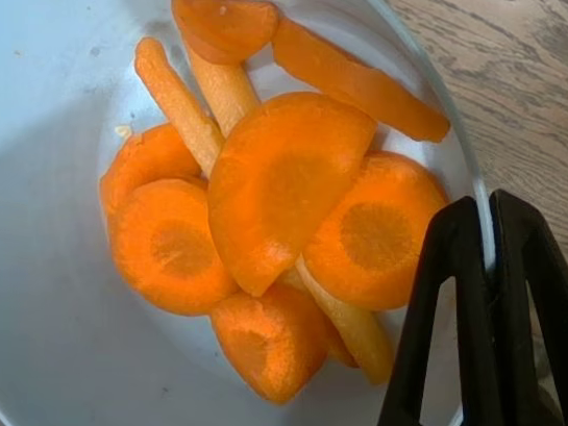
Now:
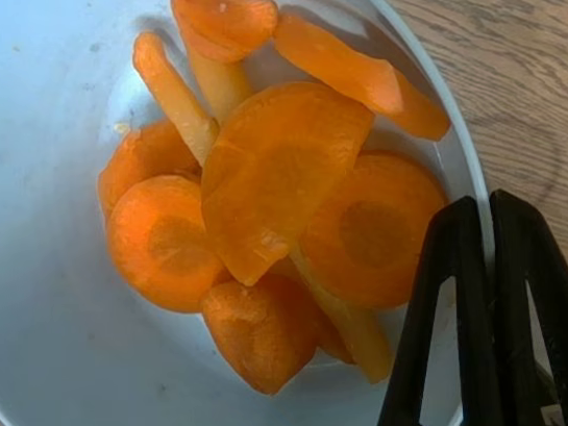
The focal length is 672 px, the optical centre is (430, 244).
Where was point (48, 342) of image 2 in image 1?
moved
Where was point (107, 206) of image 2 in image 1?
moved
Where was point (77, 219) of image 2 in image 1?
moved
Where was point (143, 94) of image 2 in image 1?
moved
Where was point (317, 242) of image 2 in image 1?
moved
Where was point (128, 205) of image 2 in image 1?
moved
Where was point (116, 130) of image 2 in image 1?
moved
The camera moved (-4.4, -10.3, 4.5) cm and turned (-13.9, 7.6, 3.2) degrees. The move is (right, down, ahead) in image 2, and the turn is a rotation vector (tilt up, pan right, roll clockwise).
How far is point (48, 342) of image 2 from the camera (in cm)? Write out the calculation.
Match in image 1: it moved, so can't triangulate
Depth by eye: about 15.5 cm
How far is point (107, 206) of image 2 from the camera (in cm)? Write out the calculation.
Match in image 1: it moved, so can't triangulate
Depth by eye: about 16.6 cm
